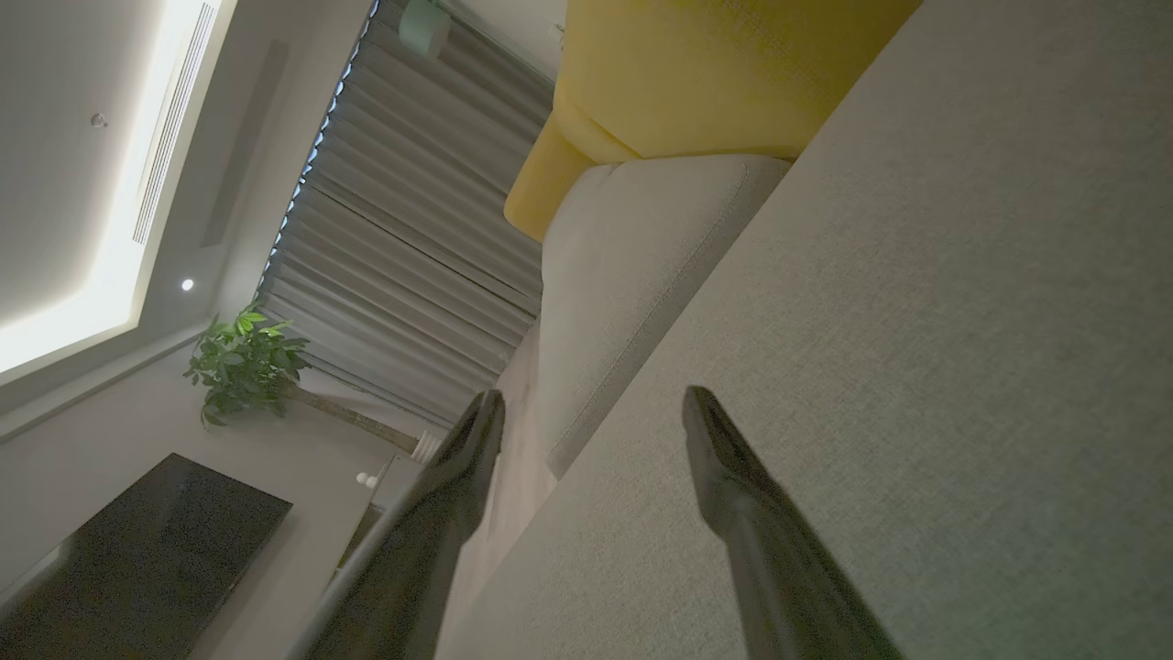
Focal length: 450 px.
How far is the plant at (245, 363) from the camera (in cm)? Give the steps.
Actual span ≈ 63.3 cm
Endpoints: (238, 316), (253, 408)
Span in the image = √((253 − 238)² + (408 − 316)²) = 93 px
Depth = focal length × actual span ÷ span in the image = 450 × 63.3 ÷ 93 = 306.3 cm
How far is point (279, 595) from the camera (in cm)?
222.5
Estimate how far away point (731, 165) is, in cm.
60.3
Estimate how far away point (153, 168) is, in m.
2.29
